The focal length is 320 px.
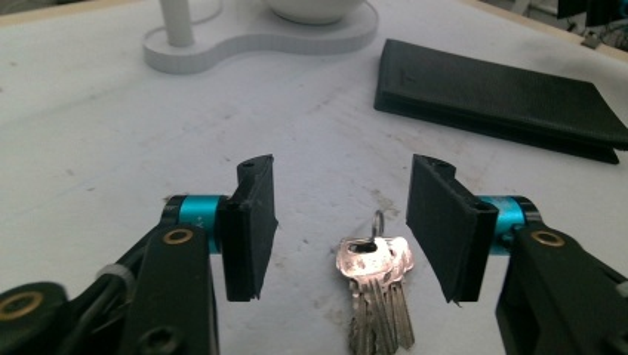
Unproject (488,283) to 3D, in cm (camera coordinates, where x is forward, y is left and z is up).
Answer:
(15.7, -8.5, -5.2)

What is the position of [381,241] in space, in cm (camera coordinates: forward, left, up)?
(16.2, -3.4, -3.2)

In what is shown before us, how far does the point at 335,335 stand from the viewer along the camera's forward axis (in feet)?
0.43

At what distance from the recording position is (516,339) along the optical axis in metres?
0.07

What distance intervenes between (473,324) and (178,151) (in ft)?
0.59

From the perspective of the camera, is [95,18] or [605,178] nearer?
[605,178]

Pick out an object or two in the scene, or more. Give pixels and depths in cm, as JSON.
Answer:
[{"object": "keys", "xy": [378, 286], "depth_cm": 14.5}]

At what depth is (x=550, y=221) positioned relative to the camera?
192 millimetres

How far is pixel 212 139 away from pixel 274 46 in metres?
0.13

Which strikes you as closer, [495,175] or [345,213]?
[345,213]

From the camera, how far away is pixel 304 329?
0.13m

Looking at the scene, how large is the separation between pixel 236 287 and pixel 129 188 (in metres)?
0.12

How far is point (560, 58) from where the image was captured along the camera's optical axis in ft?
1.20

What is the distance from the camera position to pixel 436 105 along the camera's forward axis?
23.3 centimetres

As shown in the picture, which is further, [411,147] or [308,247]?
[411,147]

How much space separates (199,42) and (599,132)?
1.023ft

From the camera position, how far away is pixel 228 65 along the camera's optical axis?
0.27m

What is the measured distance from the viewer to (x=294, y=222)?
0.17 metres
